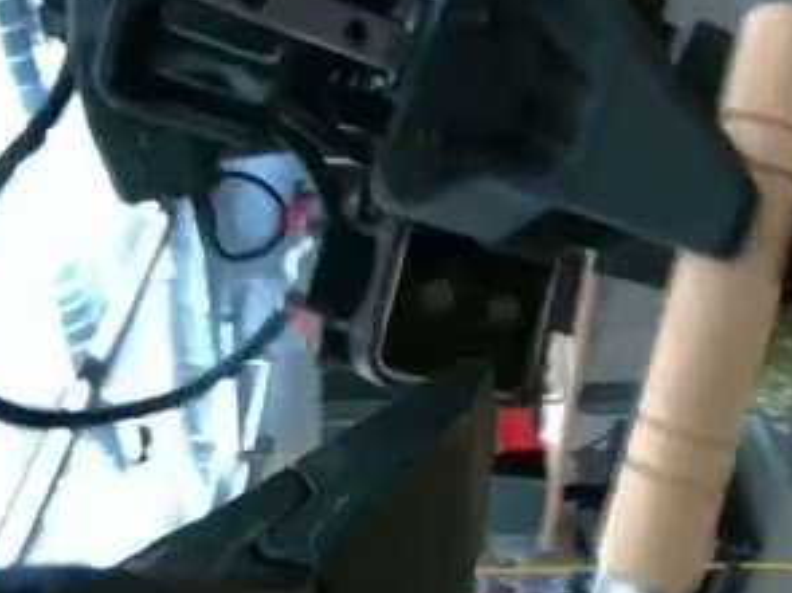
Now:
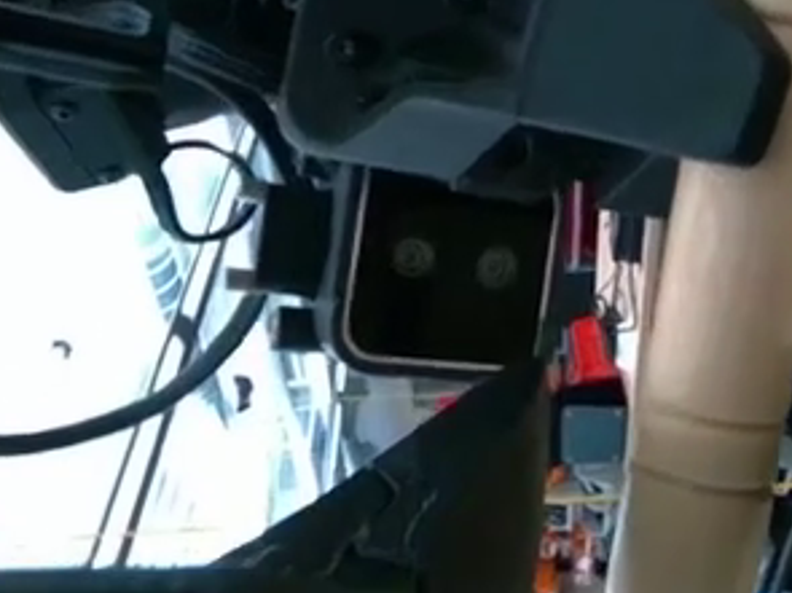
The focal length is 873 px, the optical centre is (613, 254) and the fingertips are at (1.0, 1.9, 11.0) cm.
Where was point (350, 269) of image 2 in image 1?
[388, 301]
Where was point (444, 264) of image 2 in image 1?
[461, 304]
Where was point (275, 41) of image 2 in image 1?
[369, 122]
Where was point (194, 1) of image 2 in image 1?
[303, 81]
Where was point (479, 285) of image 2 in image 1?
[486, 324]
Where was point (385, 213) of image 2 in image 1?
[419, 259]
